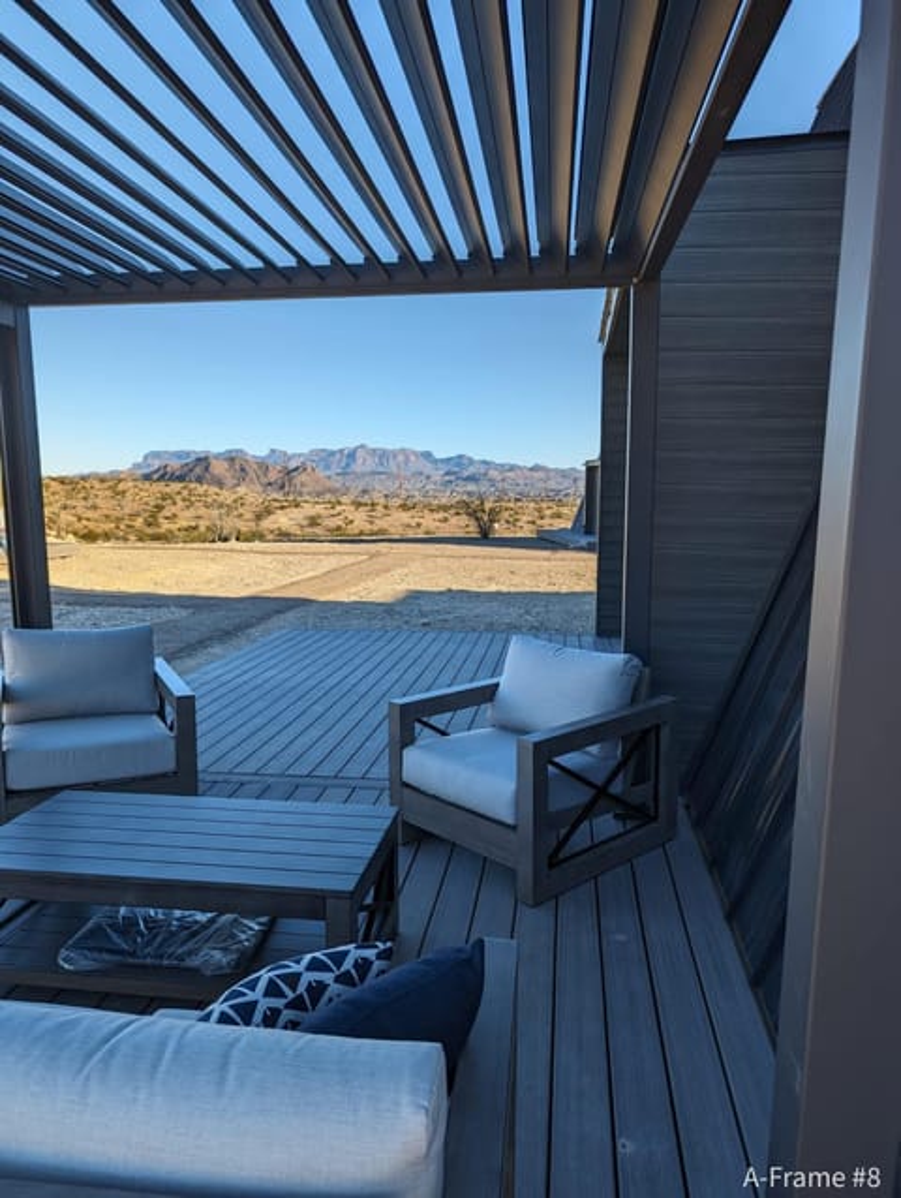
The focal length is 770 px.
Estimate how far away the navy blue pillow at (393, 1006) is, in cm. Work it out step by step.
Edge pixels: (304, 1022), (454, 1081)
Actual size ≈ 19.5 cm
Size in the image = √((454 - 304)² + (1081 - 1022)²) = 161 px
Distance from the camera = focal length · actual size / size in the image = 770 · 19.5 / 161 = 93.3 cm
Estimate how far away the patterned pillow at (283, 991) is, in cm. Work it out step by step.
Edge pixels: (229, 1025), (388, 942)
Actual size ≈ 23.9 cm
Size in the image = √((388 - 229)² + (1025 - 942)²) = 179 px
Distance from the camera = focal length · actual size / size in the image = 770 · 23.9 / 179 = 102.8 cm
